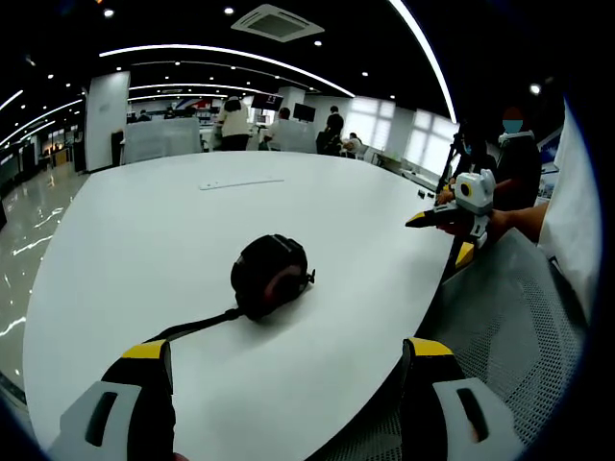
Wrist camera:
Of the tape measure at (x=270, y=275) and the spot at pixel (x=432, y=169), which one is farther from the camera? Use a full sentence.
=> Between the spot at pixel (x=432, y=169) and the tape measure at (x=270, y=275), the object deeper in the scene is the spot at pixel (x=432, y=169).
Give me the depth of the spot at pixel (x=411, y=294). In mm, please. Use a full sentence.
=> The estimated depth of the spot at pixel (x=411, y=294) from the camera is 294 millimeters.
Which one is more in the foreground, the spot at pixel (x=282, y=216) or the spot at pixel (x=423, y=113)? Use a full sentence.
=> In the depth comparison of the spot at pixel (x=282, y=216) and the spot at pixel (x=423, y=113), the closer one is the spot at pixel (x=282, y=216).
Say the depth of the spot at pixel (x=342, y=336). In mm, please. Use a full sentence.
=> The spot at pixel (x=342, y=336) appears at a camera distance of 219 millimeters.
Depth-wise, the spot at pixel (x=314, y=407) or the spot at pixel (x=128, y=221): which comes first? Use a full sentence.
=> Depth-wise, of the spot at pixel (x=314, y=407) and the spot at pixel (x=128, y=221), the nearer is the spot at pixel (x=314, y=407).
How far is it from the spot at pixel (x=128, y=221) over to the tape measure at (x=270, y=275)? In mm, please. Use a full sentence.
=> The 3D distance between the spot at pixel (x=128, y=221) and the tape measure at (x=270, y=275) comes to 374 millimeters.
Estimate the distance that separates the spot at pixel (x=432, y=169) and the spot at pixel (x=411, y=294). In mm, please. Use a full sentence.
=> Going straight from the spot at pixel (x=432, y=169) to the spot at pixel (x=411, y=294) covers 5160 millimeters.
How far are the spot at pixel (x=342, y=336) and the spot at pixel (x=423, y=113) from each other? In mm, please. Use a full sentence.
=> The spot at pixel (x=423, y=113) lies at a distance from the spot at pixel (x=342, y=336) of about 5757 millimeters.
